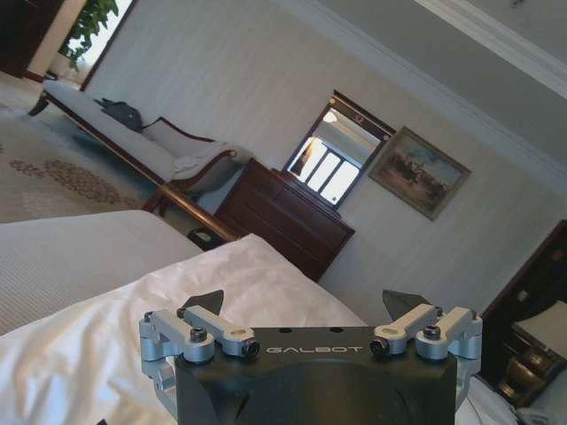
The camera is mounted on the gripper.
camera depth of the surface at (344, 122) (centimeters) ... 344
the surface at (266, 170) z distance from camera (centimeters) ... 314
straight-line distance the surface at (82, 163) to the surface at (266, 170) (centimeters) ... 153
lens-to-surface at (44, 175) distance (centimeters) ... 228
the surface at (66, 274) distance from viewpoint (centimeters) ... 92
